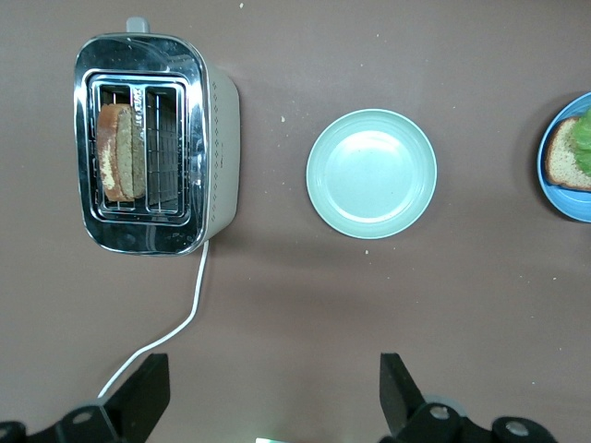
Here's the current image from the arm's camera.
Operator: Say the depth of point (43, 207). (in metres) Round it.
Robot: 0.61m
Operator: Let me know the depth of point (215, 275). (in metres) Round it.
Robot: 0.62m
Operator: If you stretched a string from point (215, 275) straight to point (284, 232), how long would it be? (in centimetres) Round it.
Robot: 14cm
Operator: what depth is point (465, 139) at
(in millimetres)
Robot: 554mm
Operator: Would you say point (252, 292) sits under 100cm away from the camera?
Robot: yes
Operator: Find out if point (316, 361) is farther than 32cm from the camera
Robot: yes
